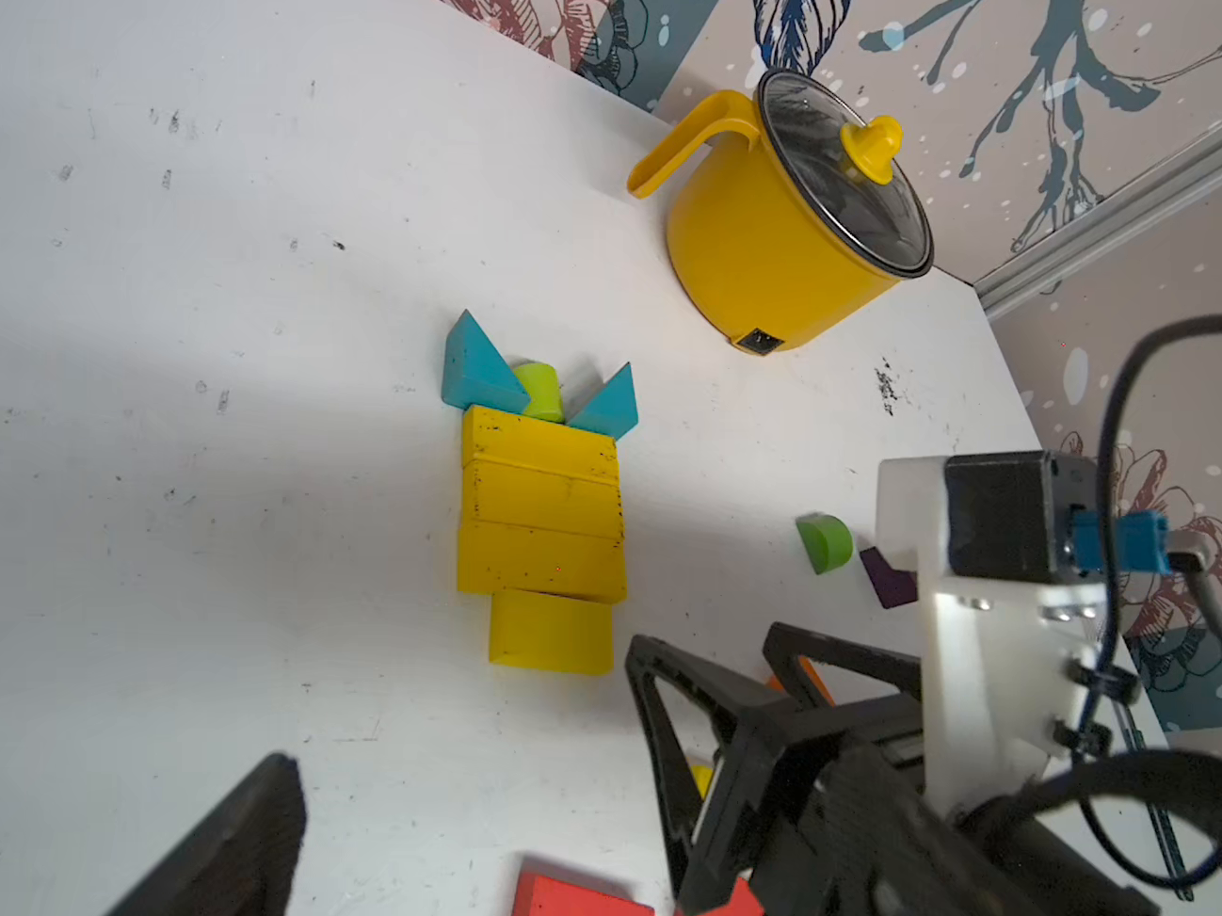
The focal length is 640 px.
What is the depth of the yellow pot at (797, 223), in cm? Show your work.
Real size: about 16.8 cm
Opposite edges: (724, 91), (853, 311)
Size in pixels = sqrt((853 - 724)^2 + (311 - 91)^2) = 255 px
Distance from the camera = focal length * real size / size in pixels = 640 * 16.8 / 255 = 42.2 cm
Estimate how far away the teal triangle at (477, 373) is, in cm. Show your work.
Real size: about 3.7 cm
Opposite edges: (442, 399), (501, 356)
Size in pixels = sqrt((501 - 442)^2 + (399 - 356)^2) = 73 px
Distance from the camera = focal length * real size / size in pixels = 640 * 3.7 / 73 = 32.4 cm
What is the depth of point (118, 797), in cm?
21.1
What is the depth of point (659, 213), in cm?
52.8
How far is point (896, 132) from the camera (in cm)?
42.6
